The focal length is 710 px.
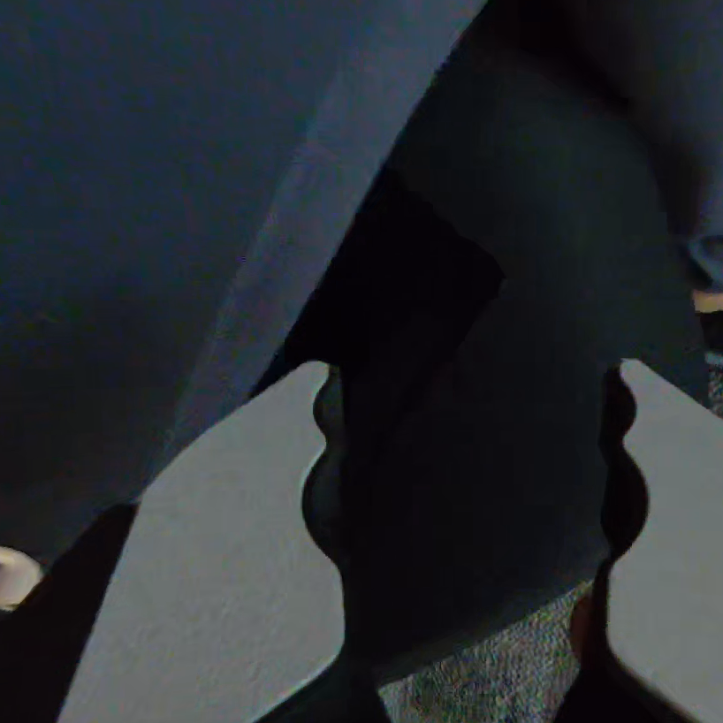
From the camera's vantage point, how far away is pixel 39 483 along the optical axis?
0.22 m

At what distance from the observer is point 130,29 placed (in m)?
0.15

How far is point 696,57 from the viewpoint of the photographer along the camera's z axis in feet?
0.67

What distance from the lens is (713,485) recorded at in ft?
0.28

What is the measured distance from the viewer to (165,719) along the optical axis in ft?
0.22
